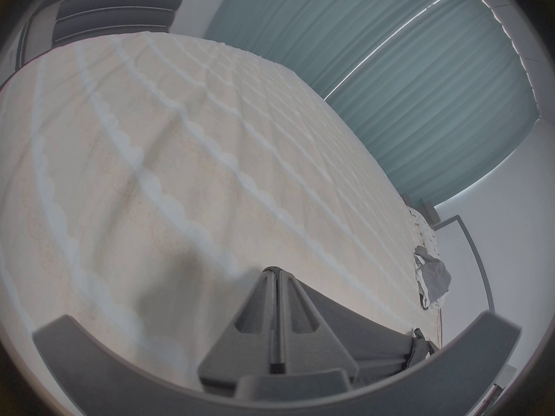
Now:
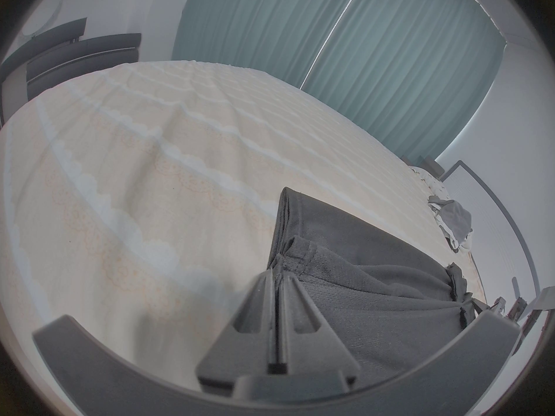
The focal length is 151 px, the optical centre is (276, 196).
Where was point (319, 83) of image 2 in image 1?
[345, 99]
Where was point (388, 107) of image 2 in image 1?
[405, 142]
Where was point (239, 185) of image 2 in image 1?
[218, 248]
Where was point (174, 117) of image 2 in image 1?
[166, 128]
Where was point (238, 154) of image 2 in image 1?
[227, 199]
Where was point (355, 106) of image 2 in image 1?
[373, 132]
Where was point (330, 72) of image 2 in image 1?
[359, 91]
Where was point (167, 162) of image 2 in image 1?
[141, 204]
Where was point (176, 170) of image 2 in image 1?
[150, 218]
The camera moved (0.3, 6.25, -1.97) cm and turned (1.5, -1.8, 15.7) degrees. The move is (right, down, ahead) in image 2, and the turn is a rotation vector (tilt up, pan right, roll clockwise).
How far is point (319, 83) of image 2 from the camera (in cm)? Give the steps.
Match in image 1: (345, 99)
Lens distortion: too large to triangulate
Estimated depth ≈ 121.8 cm
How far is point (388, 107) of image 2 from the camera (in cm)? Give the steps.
Match in image 1: (405, 142)
Lens distortion: too large to triangulate
Estimated depth ≈ 113.8 cm
